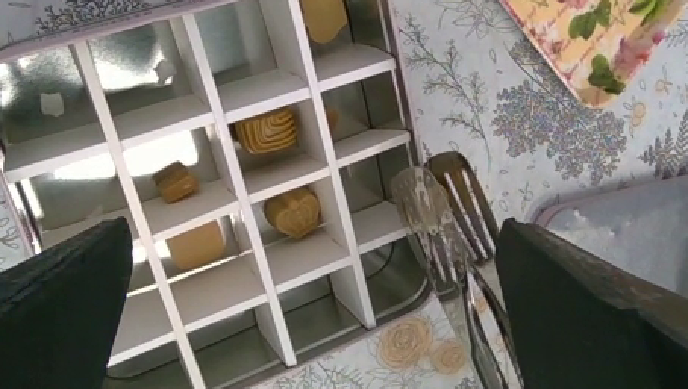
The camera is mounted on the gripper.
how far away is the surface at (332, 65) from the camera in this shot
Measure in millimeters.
Close to 310 mm.
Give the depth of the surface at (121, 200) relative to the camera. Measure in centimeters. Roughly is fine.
I'd say 32 cm.
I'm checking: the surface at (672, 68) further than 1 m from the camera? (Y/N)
N
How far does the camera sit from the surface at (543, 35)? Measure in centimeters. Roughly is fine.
I'd estimate 40 cm.
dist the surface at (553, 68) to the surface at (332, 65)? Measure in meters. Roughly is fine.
Best guess: 0.17 m.
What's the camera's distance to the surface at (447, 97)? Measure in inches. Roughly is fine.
It's roughly 15 in from the lens.
